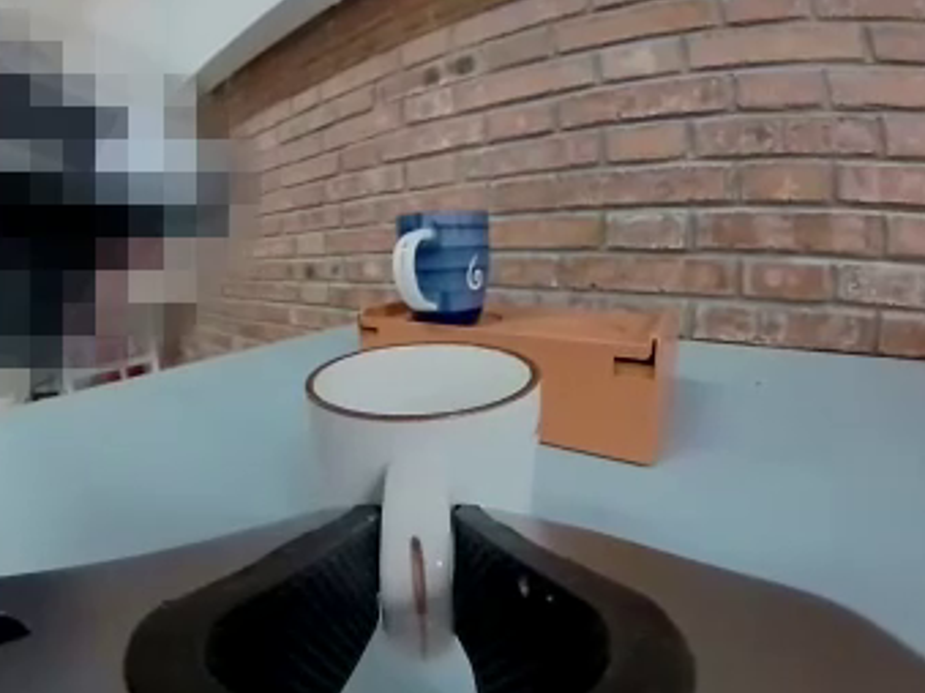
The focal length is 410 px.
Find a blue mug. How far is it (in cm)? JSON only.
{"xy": [446, 266], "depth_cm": 30.7}
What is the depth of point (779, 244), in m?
0.394
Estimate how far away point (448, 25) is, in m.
0.632
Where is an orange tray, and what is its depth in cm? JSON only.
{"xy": [577, 361], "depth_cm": 24.0}
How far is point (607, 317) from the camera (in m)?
0.319
